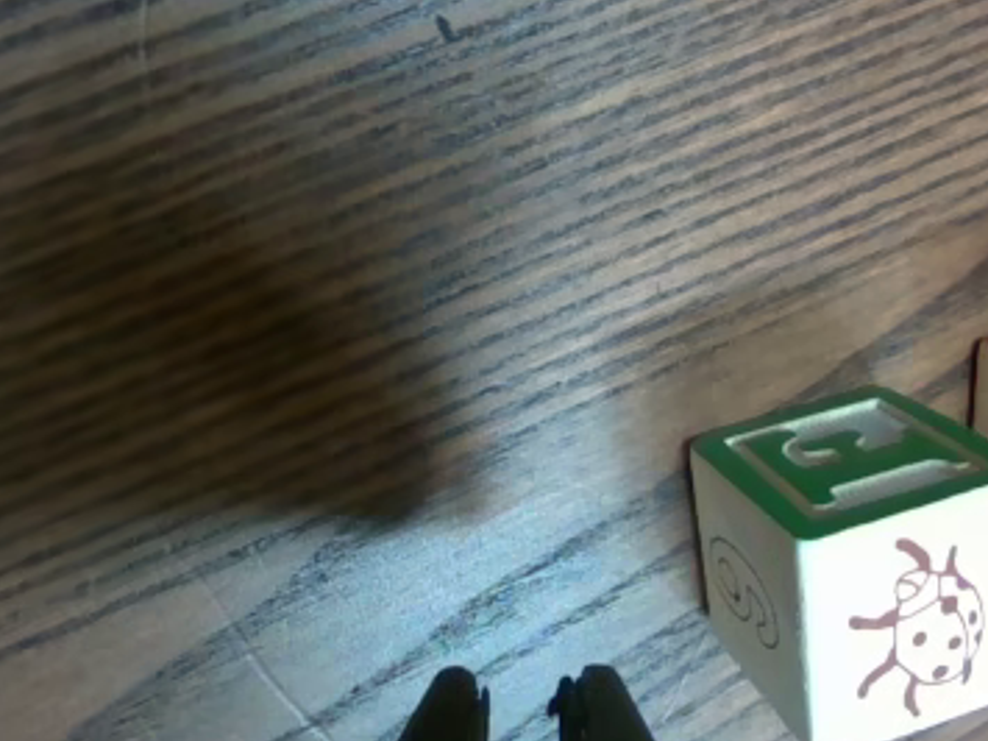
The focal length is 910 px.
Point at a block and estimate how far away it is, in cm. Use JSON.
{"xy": [866, 508], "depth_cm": 9.7}
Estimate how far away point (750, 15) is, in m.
0.104
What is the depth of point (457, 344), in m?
0.109
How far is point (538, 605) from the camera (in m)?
0.124
